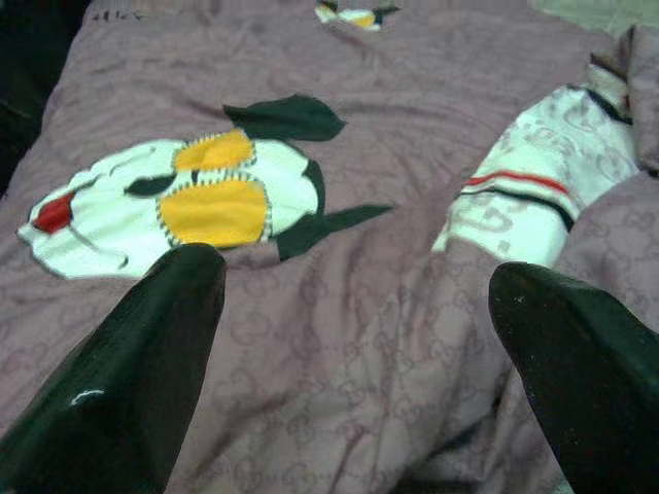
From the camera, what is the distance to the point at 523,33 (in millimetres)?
512

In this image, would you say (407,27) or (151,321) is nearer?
(151,321)

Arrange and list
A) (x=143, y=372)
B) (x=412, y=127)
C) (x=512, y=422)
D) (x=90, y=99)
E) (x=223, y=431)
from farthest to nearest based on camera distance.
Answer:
(x=90, y=99) > (x=412, y=127) > (x=512, y=422) > (x=223, y=431) > (x=143, y=372)

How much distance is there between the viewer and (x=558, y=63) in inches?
17.62

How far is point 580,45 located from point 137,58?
0.503 m

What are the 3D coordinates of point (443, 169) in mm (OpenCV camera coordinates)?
(86, -58, 316)

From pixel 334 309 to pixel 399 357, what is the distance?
0.035m

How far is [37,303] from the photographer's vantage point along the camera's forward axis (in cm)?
21.0

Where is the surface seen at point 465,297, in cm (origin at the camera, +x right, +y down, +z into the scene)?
(5.6, 2.1, 17.1)

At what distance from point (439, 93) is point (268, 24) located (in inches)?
10.93

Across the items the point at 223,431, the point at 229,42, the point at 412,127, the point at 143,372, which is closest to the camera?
the point at 143,372

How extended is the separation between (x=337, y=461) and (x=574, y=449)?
92 mm

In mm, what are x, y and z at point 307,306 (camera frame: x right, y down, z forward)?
(-9, 25, 175)

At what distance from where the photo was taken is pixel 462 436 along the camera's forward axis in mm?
165

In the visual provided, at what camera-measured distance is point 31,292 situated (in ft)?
0.726

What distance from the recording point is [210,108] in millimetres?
386

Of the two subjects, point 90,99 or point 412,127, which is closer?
point 412,127

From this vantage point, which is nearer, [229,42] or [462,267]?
[462,267]

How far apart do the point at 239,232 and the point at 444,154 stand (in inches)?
6.84

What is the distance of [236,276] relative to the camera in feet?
0.689

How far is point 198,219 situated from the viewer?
0.263 metres

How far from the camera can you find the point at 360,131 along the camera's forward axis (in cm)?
35.3

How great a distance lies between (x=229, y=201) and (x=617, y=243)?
21.4cm
